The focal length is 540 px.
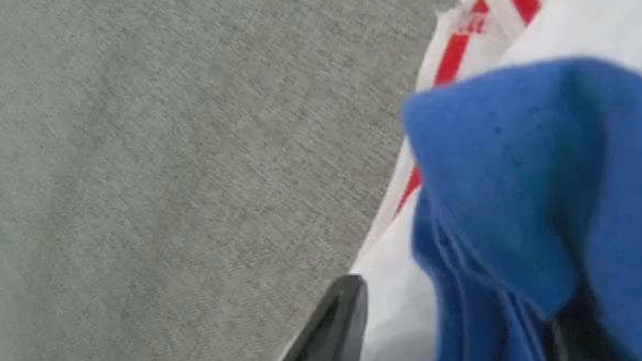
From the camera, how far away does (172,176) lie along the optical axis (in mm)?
161

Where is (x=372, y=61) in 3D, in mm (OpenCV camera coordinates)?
(13, -29, 133)

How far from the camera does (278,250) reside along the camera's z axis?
13.5cm

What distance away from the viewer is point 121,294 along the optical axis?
0.544 ft

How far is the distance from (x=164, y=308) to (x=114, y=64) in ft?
0.252

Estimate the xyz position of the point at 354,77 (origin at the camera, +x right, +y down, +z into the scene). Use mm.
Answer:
(8, -25, 135)

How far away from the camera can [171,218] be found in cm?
15.8

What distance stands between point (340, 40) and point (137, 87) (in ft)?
0.224

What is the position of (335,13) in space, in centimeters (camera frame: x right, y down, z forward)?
(0.4, -4.2, 14.2)

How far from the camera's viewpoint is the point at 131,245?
0.547 feet

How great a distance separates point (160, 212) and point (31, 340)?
0.071 m

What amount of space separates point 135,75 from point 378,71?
81 millimetres

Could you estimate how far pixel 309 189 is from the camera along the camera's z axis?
0.442 feet

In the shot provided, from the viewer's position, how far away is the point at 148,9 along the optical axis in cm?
18.0

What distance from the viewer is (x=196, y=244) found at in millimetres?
151

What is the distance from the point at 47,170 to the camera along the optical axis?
7.69 inches

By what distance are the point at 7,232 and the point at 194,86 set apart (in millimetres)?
89
